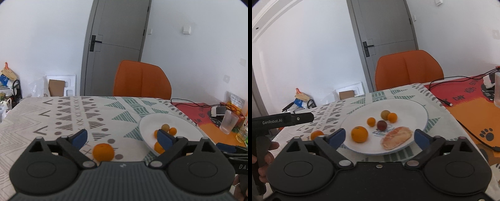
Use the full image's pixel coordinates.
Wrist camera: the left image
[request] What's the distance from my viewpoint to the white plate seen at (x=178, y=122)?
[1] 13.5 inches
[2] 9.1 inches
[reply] [1] 13.5 inches
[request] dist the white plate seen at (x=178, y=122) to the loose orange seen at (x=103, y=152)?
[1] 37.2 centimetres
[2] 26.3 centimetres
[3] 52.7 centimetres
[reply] [2] 26.3 centimetres
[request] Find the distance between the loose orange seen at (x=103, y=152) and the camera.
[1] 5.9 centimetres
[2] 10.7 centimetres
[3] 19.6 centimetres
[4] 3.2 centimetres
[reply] [3] 19.6 centimetres
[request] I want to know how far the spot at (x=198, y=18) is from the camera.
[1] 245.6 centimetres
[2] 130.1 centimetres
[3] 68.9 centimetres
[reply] [3] 68.9 centimetres
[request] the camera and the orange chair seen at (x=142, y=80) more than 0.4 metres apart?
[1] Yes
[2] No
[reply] [1] Yes
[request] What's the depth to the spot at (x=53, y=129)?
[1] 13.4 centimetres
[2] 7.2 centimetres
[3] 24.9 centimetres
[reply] [3] 24.9 centimetres
